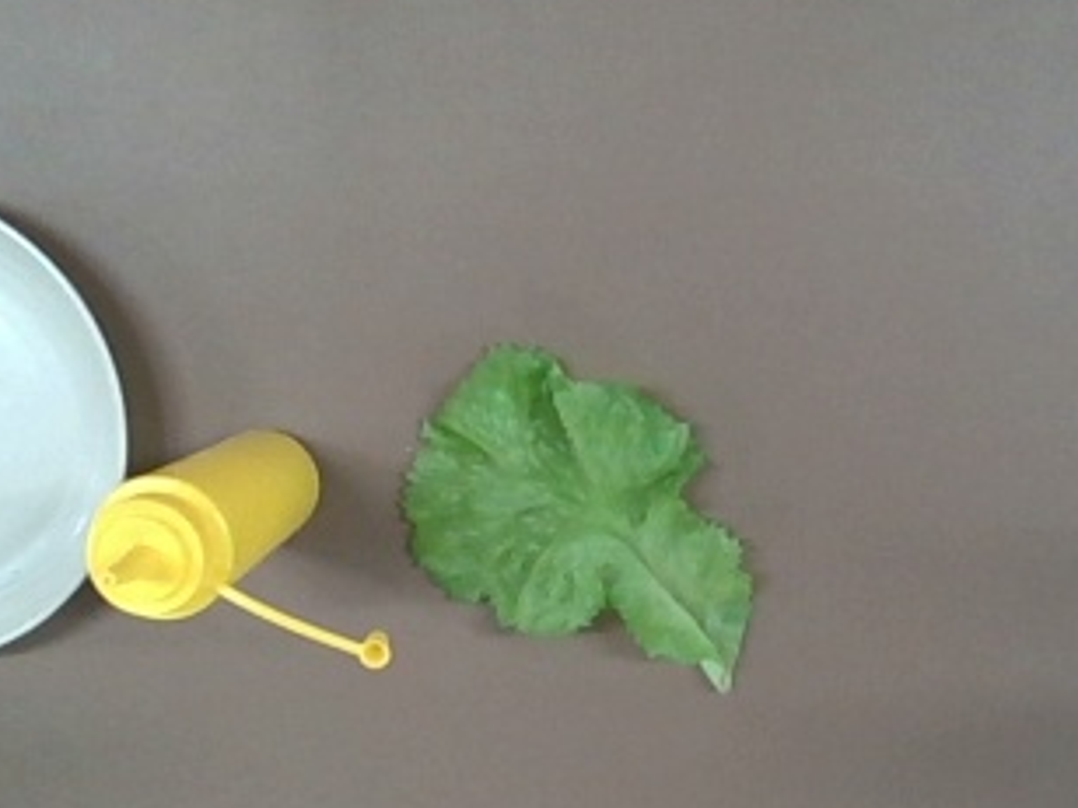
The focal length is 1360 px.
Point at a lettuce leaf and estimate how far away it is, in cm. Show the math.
Pixel: (551, 515)
Edge pixels: (417, 457), (739, 552)
Size in pixels = √((739 - 417)² + (552 - 457)²) = 336 px
Real size ≈ 14.0 cm
Depth = focal length × real size / size in pixels = 1360 × 14.0 / 336 = 56.7 cm
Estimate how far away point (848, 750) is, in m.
0.593
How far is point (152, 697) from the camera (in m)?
0.594
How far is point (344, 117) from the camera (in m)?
0.544
